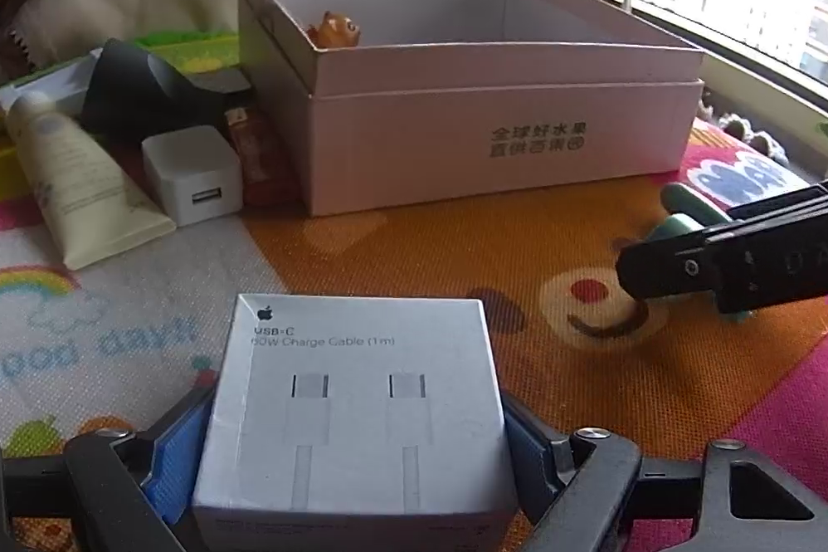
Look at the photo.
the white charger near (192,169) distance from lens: 9.3 in
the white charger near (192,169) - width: 1.4 in
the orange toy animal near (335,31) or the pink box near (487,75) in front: the pink box
